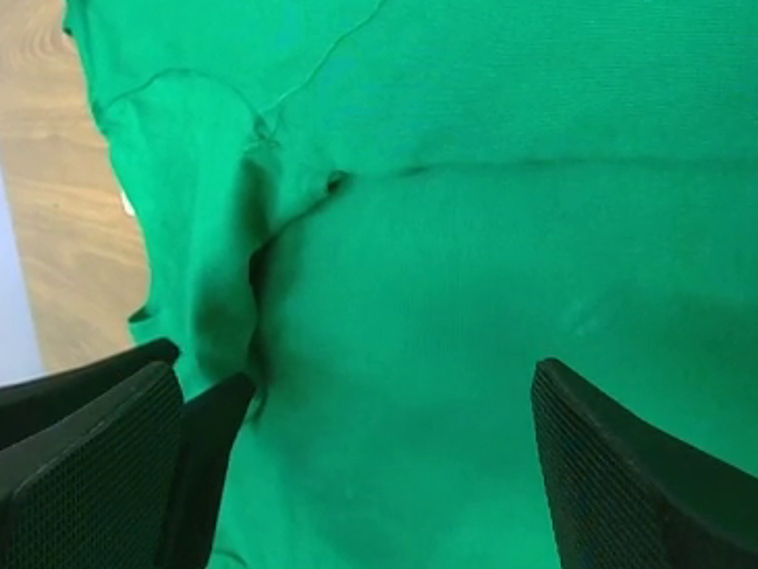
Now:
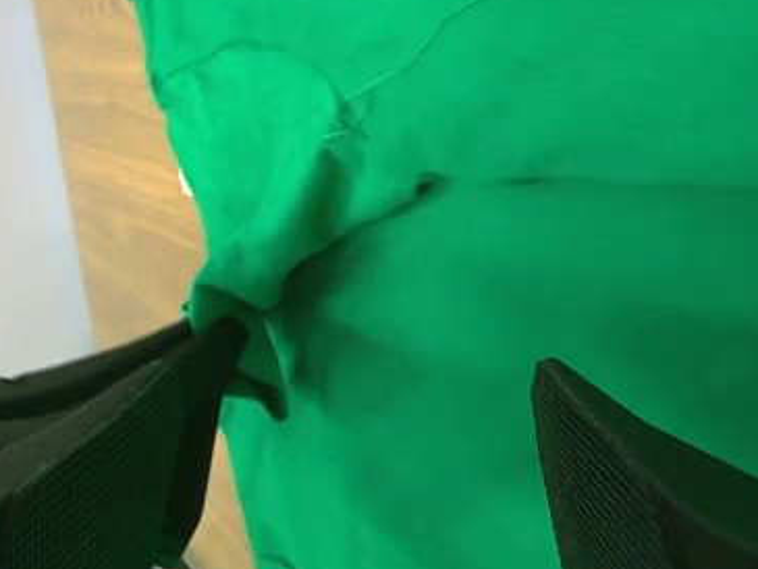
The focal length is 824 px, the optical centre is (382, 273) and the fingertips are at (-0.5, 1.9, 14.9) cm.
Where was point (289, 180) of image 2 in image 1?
[220, 191]
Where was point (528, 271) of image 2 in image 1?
[426, 248]
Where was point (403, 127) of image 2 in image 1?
[311, 133]
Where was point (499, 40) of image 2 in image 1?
[383, 53]
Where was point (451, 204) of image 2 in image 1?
[358, 197]
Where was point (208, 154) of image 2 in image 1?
[148, 175]
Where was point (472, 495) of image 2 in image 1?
[397, 460]
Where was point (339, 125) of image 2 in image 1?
[256, 137]
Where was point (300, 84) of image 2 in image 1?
[223, 104]
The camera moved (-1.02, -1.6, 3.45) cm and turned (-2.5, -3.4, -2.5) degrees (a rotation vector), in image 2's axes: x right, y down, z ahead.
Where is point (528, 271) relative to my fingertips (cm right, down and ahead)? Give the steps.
Match in image 1: (426, 248)
Lens distortion: small
With the camera's turn undone = (426, 248) rotated by (2.5, 3.4, 2.5) degrees = (477, 215)
Shift in y = 215 − 271 = -56 px
Pixels from centre = 215 − 273 = -58 px
Depth = (focal length × move down − pixels from centre × move ahead) / shift = (824 × (-1.6) − (-58) × 3.45) / (-56) = (-1318.4 − (-200.1)) / (-56) = -1118.3 / (-56) = 20.0 cm
Right of the camera = (x − centre x) × depth / focal length = (528 − 382) × 20.0 / 824 = 3.5 cm
Down from the camera = (y − centre y) × depth / focal length = (271 − 273) × 20.0 / 824 = 0.0 cm
From the fingertips = (right, down, depth) − fingertips = (3.5, 0.0, 20.0) − (-0.5, 1.9, 14.9) = (4.0, -1.9, 5.1) cm
Would the fingertips close on that exact spot? no
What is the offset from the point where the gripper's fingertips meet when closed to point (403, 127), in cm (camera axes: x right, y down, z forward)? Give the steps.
Match in image 1: (311, 133)
Lens distortion: small
With the camera's turn undone = (311, 133) rotated by (2.5, 3.4, 2.5) degrees = (367, 94)
Shift in x = 367 − 403 = -36 px
Pixels from centre = 367 − 382 = -15 px
Depth = (focal length × move right − pixels from centre × move ahead) / shift = (824 × (-1.02) − (-15) × 3.45) / (-36) = (-840.48 − (-51.75)) / (-36) = -788.73 / (-36) = 21.9 cm
Right of the camera = (x − centre x) × depth / focal length = (403 − 382) × 21.9 / 824 = 0.6 cm
Down from the camera = (y − centre y) × depth / focal length = (127 − 273) × 21.9 / 824 = -3.9 cm
From the fingertips = (right, down, depth) − fingertips = (0.6, -3.9, 21.9) − (-0.5, 1.9, 14.9) = (1.1, -5.8, 7.0) cm
Would the fingertips close on that exact spot? no
